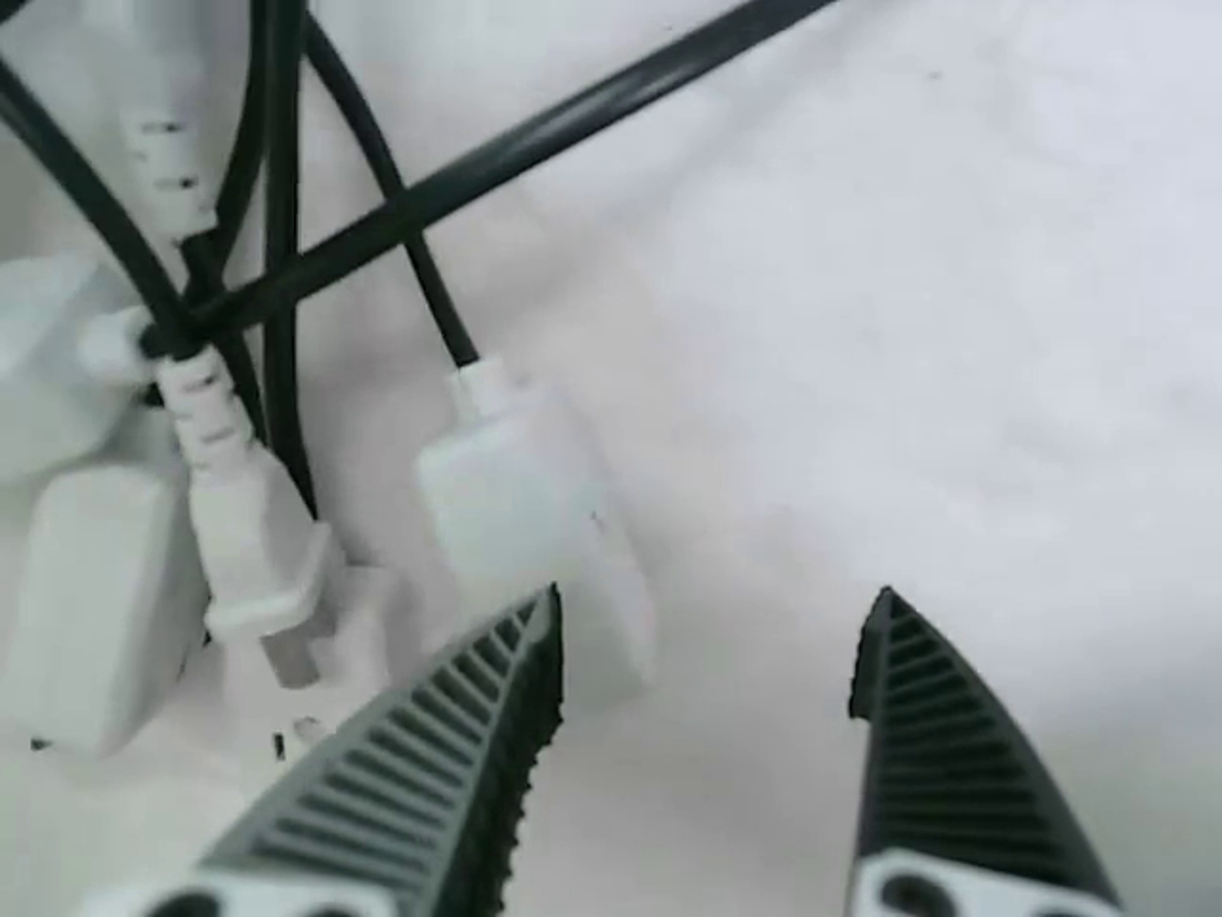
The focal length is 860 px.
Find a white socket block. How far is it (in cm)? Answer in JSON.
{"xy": [58, 415], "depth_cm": 11.7}
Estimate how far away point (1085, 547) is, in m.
0.156
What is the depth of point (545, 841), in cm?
19.2
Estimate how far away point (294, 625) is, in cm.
14.0
